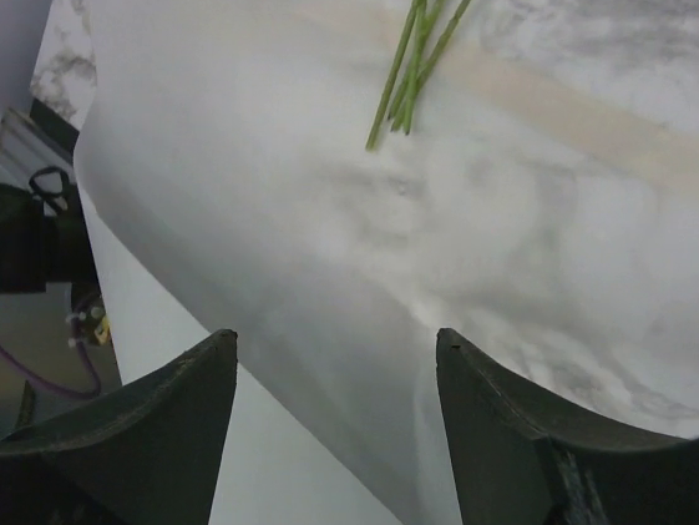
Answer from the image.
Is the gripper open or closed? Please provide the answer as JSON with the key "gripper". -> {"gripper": "open"}
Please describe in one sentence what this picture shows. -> A gripper's two dark fingers are above a white and grey marbled surface, with a few thin green stems near the top edge and dark equipment and a purple cable to the left.
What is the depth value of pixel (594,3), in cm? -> Approximately 27 centimetres.
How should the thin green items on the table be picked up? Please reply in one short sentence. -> Grip them gently near the middle so that they are not crushed.
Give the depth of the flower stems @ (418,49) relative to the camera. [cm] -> Approximately 32 centimetres.
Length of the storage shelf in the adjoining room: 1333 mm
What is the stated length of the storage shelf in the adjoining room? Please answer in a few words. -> 1333 mm
